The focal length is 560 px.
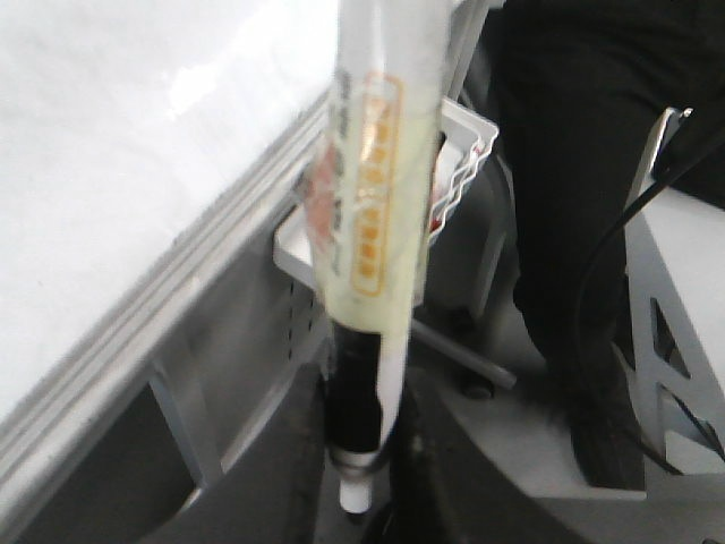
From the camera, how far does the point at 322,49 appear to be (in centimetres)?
24.0

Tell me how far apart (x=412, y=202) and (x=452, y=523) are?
3.8 cm

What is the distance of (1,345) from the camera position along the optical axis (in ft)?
0.495

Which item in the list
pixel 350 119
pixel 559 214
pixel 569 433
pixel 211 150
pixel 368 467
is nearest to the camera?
pixel 350 119

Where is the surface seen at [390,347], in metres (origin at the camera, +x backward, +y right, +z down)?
(-0.084, 0.004, 0.015)

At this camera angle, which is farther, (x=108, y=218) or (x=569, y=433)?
(x=569, y=433)

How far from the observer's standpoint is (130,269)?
177 millimetres

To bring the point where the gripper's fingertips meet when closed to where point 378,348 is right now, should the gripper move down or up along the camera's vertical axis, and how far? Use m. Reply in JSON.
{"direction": "up", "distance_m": 0.018}

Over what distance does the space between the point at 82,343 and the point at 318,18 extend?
0.158m

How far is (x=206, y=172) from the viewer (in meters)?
0.198

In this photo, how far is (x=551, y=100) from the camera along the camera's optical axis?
2.552 feet

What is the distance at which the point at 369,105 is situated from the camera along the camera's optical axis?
2.51 inches

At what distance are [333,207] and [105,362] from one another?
0.127 metres

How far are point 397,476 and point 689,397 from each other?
0.393 meters

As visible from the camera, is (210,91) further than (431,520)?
Yes

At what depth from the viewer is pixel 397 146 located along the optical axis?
0.066 m

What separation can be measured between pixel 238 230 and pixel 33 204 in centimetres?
6.7

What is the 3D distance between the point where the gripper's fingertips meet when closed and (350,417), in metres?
0.025

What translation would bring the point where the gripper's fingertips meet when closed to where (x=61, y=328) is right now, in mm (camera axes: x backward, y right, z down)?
(-45, -86, -10)

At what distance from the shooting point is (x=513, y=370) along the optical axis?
1117 mm

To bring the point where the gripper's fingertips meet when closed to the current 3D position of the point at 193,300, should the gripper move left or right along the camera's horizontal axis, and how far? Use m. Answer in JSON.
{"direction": "left", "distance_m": 0.057}

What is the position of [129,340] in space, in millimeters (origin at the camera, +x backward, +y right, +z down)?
(-175, -73, 28)

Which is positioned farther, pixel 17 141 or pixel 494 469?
pixel 17 141

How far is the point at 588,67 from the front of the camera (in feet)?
2.514

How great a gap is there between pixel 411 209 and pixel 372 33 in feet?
0.071

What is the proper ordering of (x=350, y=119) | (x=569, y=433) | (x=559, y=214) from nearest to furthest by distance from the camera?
(x=350, y=119), (x=559, y=214), (x=569, y=433)

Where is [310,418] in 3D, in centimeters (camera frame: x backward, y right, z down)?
(-9.0, -0.8, 2.7)
